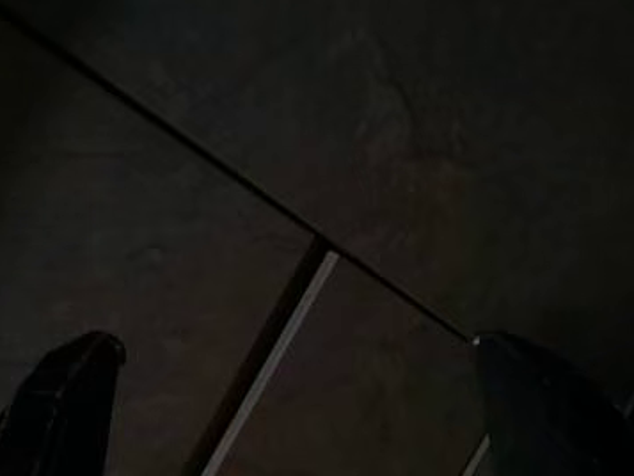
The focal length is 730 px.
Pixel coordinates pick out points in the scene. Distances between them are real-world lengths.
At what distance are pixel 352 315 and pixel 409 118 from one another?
3.90 inches

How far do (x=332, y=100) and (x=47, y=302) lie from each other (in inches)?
5.66

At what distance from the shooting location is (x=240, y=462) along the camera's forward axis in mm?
355

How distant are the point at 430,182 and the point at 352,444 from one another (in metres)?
0.15

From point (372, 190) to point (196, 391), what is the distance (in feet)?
0.40

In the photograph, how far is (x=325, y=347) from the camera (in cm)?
36.4

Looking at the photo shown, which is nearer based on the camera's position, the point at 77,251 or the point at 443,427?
the point at 77,251

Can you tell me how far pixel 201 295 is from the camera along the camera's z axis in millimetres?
313

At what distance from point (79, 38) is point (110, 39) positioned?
11 millimetres

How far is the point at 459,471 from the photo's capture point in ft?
1.62

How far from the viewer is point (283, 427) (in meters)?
0.36

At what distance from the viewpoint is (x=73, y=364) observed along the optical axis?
89 millimetres

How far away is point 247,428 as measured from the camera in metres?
0.35

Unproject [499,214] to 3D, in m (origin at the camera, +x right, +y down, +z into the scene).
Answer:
(0.100, -0.013, 0.417)

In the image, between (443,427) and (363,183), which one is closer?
(363,183)

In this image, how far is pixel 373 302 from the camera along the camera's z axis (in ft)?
1.23

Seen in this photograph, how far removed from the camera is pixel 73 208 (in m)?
0.26

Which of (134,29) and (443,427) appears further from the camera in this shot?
(443,427)

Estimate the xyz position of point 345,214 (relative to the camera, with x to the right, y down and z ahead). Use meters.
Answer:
(0.012, -0.011, 0.341)

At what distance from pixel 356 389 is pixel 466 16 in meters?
0.19

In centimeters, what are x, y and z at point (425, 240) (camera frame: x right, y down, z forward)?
(5.4, 0.2, 38.1)

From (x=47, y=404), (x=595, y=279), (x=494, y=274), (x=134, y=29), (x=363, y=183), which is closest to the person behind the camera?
(x=47, y=404)

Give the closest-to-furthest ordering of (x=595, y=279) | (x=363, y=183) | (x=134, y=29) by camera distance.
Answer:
(x=134, y=29) → (x=363, y=183) → (x=595, y=279)
